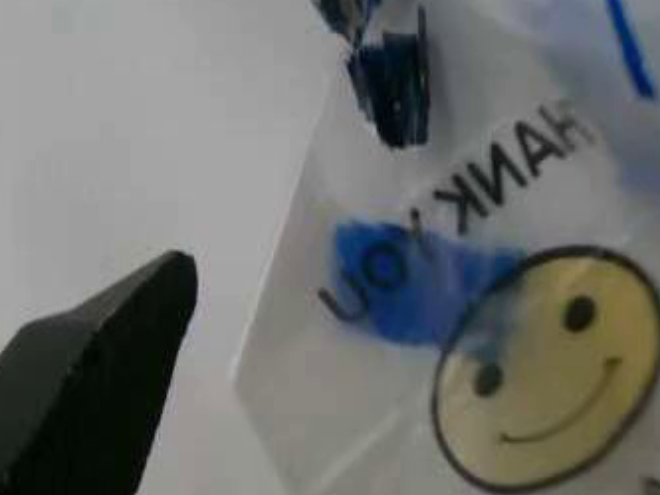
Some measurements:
Q1. In this picture, how far from the camera is the bag @ column 559, row 375? (in meters)
A1. roughly 0.343 meters

Q2. Camera-to-point at column 211, row 175 range? (in meters)
A2. roughly 0.446 meters

Q3. Taking depth into account, what's the distance between the point at column 659, row 355 and the point at column 209, row 54? (in meters)
A3. roughly 0.299 meters

Q4. Depth to the point at column 14, row 26, please. (in meters)
A4. roughly 0.515 meters

Q5. i need the depth for the point at column 209, row 54
(in meters)
A5. roughly 0.424 meters

